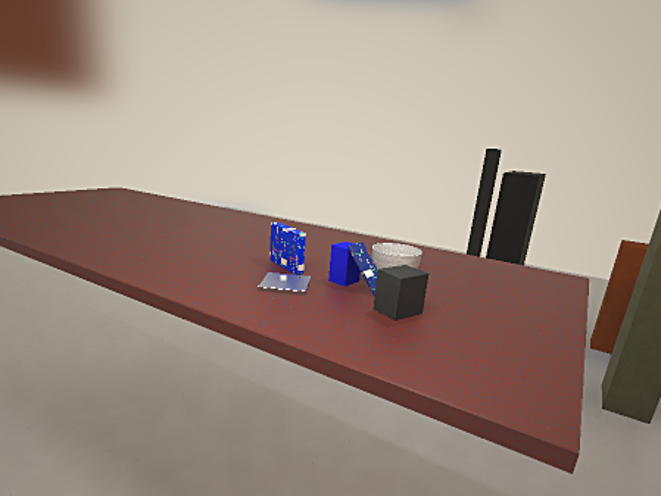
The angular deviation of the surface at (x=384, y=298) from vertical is 0 degrees.
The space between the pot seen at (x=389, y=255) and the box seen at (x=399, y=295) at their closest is 15 centimeters.
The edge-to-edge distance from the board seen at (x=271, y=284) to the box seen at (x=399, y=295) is 13 centimeters.
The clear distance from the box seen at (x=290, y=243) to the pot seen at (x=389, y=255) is 17 centimeters.
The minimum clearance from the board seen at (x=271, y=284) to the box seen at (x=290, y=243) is 3 centimeters.
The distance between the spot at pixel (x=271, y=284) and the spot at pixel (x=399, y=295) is 26 centimeters.
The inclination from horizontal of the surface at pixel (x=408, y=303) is 90 degrees.
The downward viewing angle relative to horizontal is 14 degrees.
